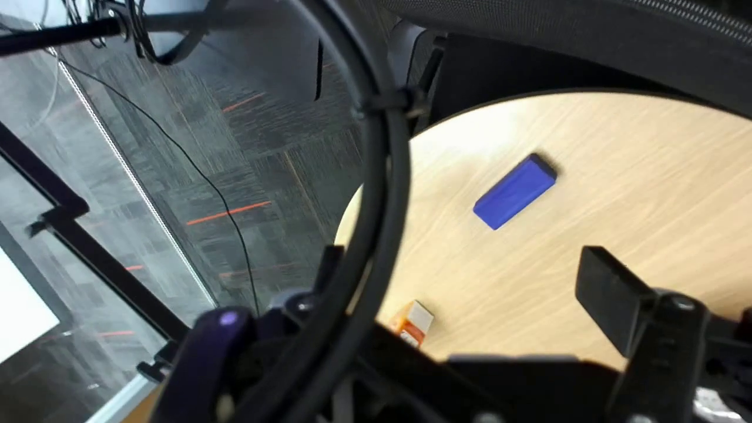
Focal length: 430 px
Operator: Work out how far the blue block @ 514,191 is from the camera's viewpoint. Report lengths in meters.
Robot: 0.631 m
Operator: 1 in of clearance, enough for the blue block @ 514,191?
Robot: No
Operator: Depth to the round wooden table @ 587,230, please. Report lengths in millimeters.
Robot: 643 mm
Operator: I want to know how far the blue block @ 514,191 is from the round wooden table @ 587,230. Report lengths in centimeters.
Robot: 12.6 cm
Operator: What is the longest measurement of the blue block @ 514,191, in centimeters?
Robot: 12.6 cm
